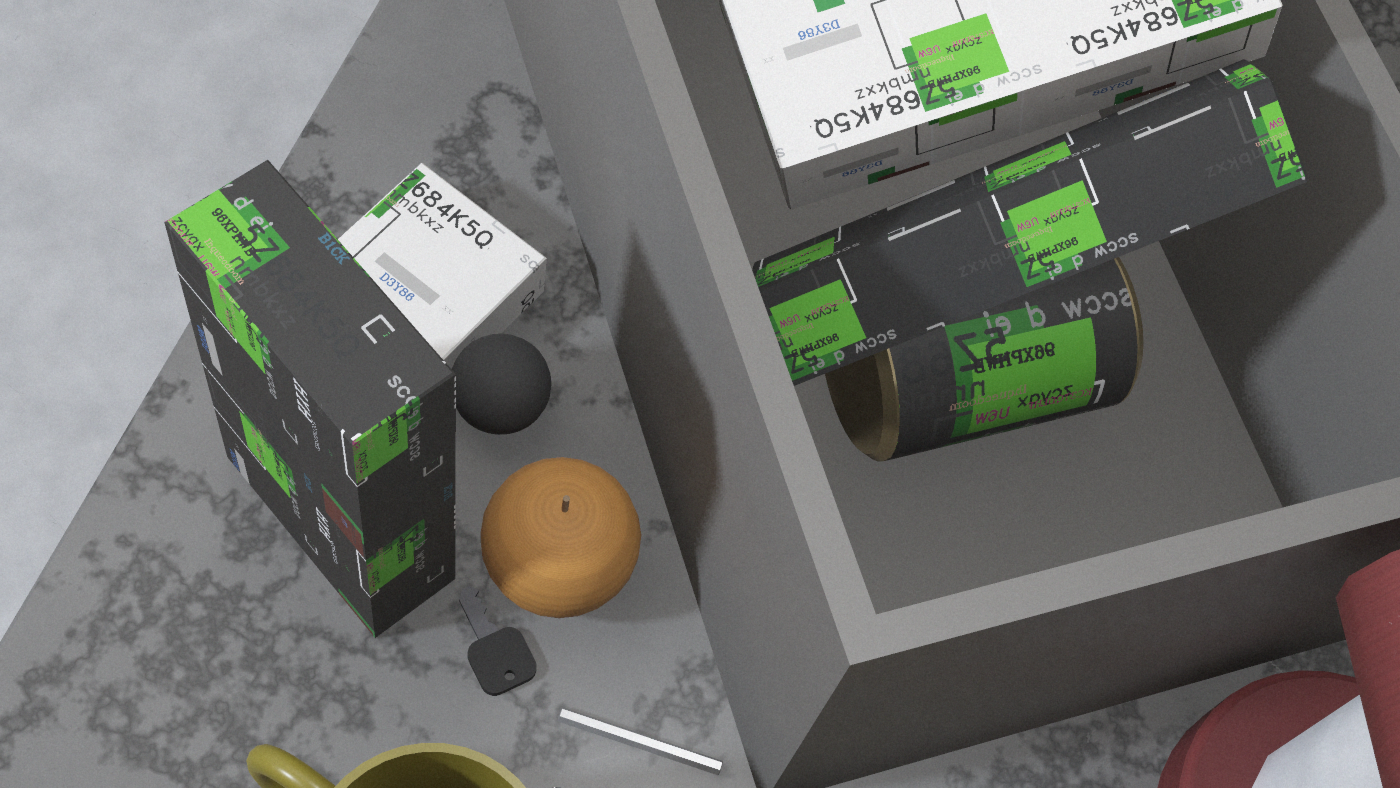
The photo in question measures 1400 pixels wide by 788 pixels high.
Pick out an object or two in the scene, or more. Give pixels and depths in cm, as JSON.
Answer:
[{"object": "can", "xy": [997, 368], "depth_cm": 69.9}]

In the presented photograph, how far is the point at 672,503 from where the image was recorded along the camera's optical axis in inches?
28.30

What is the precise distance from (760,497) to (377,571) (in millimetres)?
142

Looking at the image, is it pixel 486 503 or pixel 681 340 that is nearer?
pixel 681 340

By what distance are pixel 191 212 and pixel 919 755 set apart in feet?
1.08

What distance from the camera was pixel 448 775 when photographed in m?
0.62

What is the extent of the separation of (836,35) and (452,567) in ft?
0.79

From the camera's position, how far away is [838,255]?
64.5 cm

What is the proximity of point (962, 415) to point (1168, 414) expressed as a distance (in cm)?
12.0

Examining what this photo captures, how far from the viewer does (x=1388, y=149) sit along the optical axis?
642mm

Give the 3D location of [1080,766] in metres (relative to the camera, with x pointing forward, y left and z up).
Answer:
(0.705, -0.146, -0.142)

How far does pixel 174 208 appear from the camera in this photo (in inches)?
71.28

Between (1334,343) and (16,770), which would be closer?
(16,770)

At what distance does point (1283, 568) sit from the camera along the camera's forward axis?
0.59m

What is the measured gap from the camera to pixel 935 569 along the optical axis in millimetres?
730

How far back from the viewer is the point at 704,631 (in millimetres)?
710

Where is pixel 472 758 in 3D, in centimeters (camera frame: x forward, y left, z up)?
(59.8, 7.4, -11.8)

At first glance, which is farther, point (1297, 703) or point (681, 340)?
point (1297, 703)
